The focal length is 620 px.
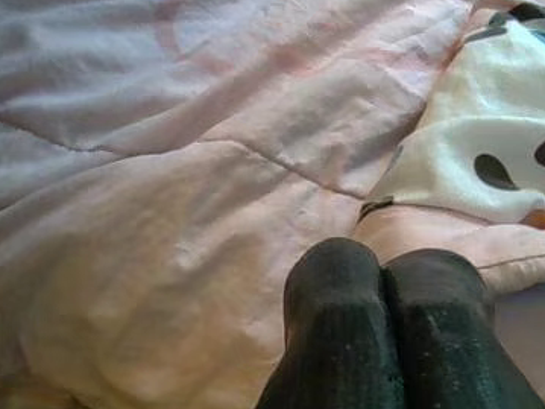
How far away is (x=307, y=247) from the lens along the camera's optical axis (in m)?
0.282

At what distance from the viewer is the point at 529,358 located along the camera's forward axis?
0.248 meters

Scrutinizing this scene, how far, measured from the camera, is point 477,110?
0.284 meters

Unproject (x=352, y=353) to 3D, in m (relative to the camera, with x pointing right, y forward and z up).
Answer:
(0.008, 0.063, -0.016)

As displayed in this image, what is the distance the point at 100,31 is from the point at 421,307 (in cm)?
30.1

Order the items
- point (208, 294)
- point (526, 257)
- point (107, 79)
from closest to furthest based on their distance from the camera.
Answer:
1. point (526, 257)
2. point (208, 294)
3. point (107, 79)

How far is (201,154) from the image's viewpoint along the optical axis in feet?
0.970

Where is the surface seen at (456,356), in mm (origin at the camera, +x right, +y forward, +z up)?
(19, 61, -16)

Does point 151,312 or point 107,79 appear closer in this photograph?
point 151,312

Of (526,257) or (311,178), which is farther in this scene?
(311,178)

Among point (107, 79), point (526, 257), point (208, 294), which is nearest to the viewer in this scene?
point (526, 257)

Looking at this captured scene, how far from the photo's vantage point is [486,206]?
0.847 feet

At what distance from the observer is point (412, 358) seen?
6.4 cm

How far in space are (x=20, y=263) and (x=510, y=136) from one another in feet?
0.755

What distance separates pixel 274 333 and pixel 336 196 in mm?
70

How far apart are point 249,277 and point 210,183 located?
0.048 meters

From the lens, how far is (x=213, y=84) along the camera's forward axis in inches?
12.48

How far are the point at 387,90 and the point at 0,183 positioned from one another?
0.189m

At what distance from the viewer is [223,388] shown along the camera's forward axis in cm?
28.3

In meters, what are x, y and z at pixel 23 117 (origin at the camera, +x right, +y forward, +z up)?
(-0.119, 0.308, 0.041)

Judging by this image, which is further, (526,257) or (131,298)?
(131,298)

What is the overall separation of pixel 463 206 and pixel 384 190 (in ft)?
0.117

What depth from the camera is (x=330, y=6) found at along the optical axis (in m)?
0.343
